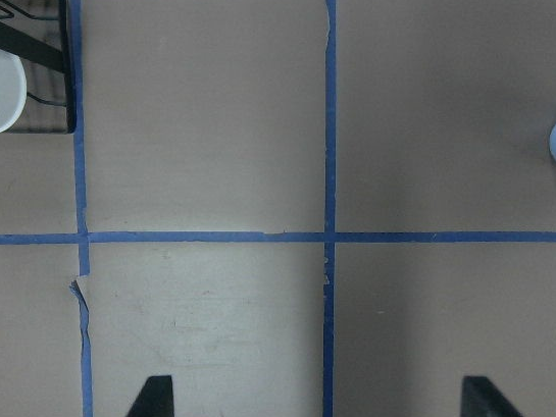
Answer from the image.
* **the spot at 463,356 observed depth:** 18.2 inches.
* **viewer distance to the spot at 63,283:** 18.3 inches.
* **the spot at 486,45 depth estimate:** 17.5 inches.
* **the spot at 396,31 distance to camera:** 17.5 inches.
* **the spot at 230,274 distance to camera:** 18.2 inches.
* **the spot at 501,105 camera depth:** 17.7 inches.
